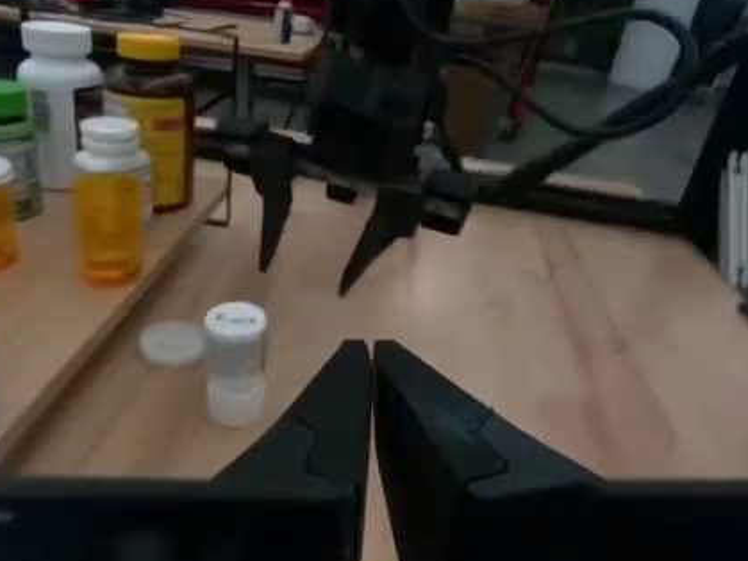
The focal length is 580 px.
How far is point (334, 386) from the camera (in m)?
0.083
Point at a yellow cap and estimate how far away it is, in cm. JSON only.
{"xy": [140, 45], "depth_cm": 42.7}
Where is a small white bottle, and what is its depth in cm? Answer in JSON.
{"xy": [61, 75], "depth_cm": 45.4}
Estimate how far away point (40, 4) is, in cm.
226.4
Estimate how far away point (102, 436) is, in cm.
32.3
